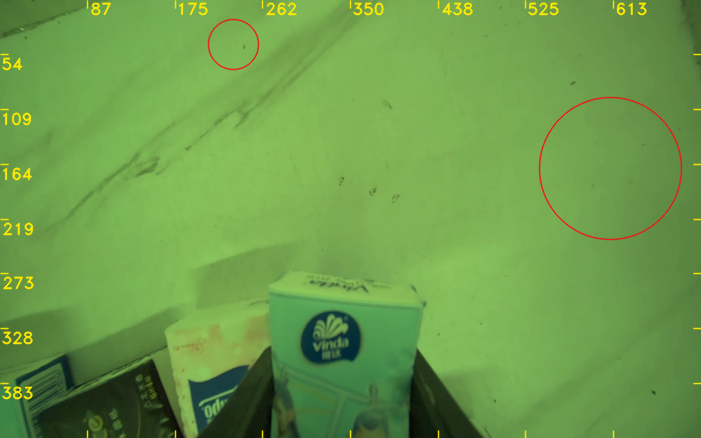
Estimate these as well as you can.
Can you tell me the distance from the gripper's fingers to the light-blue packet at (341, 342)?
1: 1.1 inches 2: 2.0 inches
1
